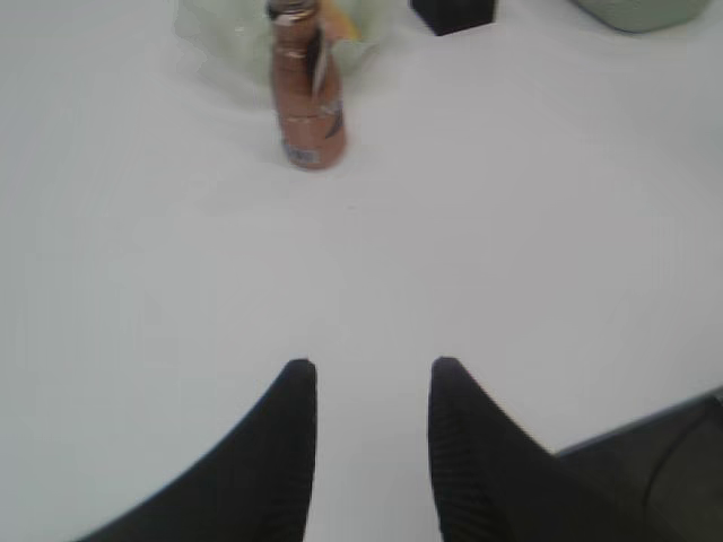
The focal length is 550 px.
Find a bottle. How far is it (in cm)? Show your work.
Pixel: (305, 76)
Endpoints: (272, 86), (341, 80)
Apparent size = √((341 - 272)² + (86 - 80)²) = 69 px
Actual size ≈ 5.5 cm
Distance from the camera = focal length × actual size / apparent size = 550 × 5.5 / 69 = 43.8 cm
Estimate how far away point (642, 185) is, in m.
0.475
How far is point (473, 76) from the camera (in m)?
0.575
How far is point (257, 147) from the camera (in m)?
0.519
